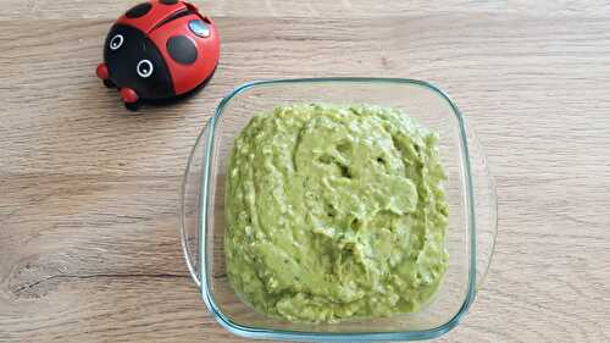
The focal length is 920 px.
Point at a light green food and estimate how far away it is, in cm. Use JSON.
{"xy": [334, 213], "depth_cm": 50.1}
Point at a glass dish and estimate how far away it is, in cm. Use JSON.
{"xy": [342, 90], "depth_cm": 57.2}
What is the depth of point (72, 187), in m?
0.604
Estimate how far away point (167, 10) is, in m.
0.595
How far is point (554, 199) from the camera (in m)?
0.600
